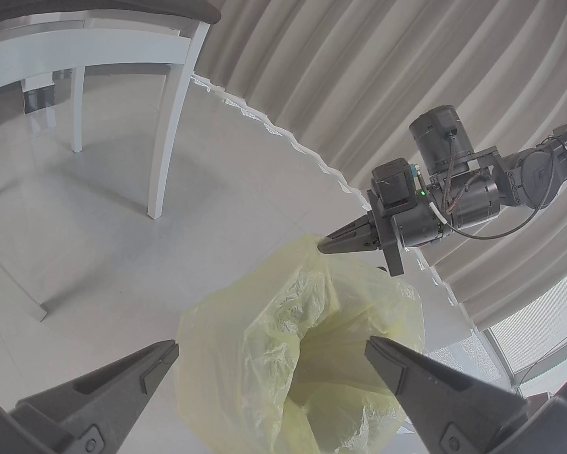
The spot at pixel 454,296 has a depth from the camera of 48.5in.
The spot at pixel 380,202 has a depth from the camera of 8.4in.
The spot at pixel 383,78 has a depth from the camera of 37.9in.
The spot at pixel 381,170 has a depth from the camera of 7.9in.
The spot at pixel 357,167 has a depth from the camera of 48.3in.
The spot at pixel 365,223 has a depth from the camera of 9.6in.
